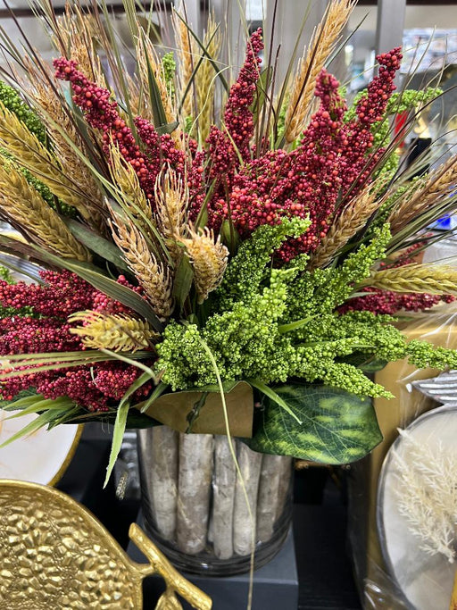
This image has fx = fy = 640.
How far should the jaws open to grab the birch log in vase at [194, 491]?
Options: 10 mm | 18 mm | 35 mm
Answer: 35 mm
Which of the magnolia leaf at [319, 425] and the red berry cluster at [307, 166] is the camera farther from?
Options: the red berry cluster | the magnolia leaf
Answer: the magnolia leaf
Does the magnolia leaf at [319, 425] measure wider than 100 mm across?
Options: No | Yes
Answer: No
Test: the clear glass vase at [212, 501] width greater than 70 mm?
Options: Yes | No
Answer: Yes
